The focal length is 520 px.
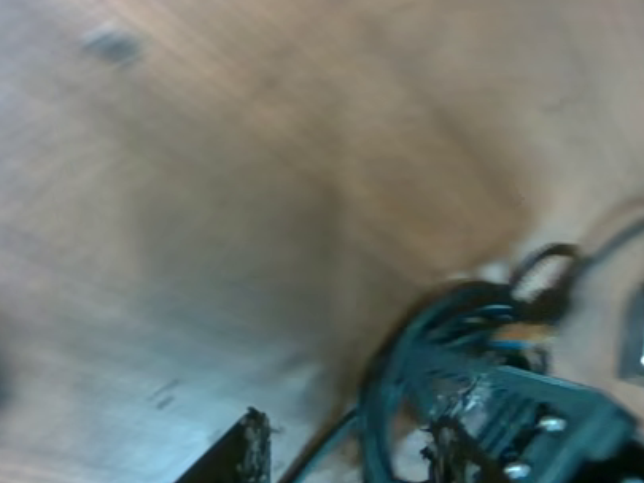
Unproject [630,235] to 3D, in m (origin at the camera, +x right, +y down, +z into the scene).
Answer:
(0.177, -0.003, 0.283)

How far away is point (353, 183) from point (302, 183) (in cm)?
2.0

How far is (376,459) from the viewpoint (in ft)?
0.753

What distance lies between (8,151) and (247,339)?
3.74 inches

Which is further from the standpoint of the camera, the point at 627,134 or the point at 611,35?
the point at 627,134

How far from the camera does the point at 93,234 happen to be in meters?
0.151

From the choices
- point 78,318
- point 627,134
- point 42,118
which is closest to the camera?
point 42,118

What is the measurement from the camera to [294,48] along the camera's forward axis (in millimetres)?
157

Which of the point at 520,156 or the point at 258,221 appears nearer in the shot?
the point at 258,221

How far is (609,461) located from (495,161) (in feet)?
0.396

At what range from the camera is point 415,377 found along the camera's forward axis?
217mm

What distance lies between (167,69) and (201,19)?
0.016m

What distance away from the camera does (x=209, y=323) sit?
180 mm

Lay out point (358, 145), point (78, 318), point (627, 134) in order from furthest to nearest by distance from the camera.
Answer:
point (627, 134) > point (358, 145) > point (78, 318)

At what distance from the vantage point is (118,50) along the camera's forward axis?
13.6 cm

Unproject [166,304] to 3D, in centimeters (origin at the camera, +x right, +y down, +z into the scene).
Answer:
(-5.0, 2.0, 17.0)

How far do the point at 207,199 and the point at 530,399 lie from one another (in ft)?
0.446

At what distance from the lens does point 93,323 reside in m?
0.161

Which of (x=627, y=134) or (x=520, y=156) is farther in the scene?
(x=627, y=134)

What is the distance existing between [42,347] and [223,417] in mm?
71

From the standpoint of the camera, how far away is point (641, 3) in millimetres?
216

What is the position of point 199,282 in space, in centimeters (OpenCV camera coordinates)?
(-4.0, 1.3, 17.2)

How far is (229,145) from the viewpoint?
159 mm
